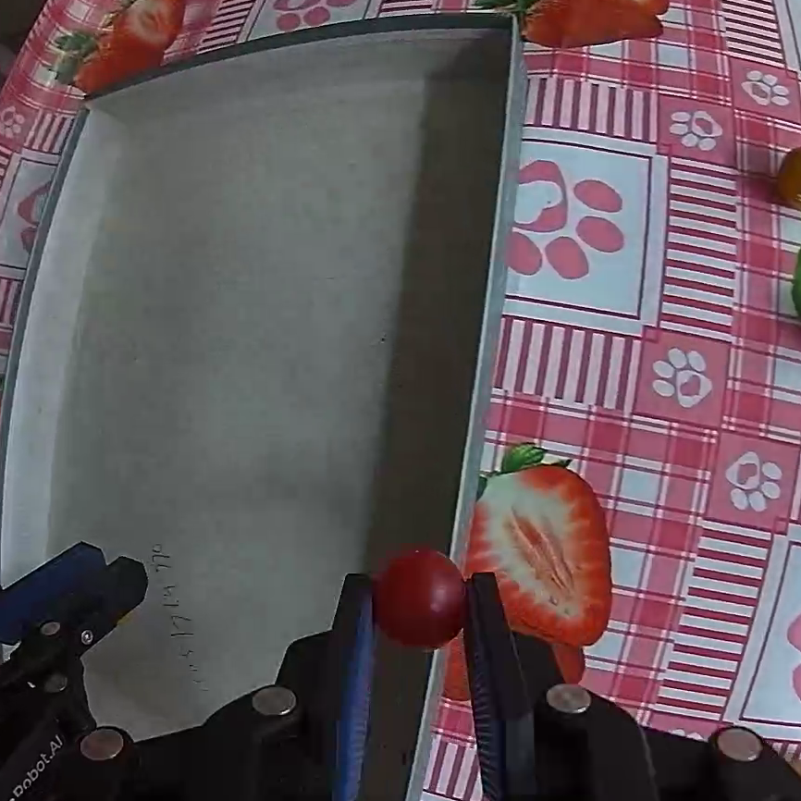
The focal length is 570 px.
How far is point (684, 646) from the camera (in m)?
0.16
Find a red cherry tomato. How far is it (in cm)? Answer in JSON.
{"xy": [417, 592], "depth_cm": 10.8}
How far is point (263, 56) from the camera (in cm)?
18.5
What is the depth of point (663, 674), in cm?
16.3
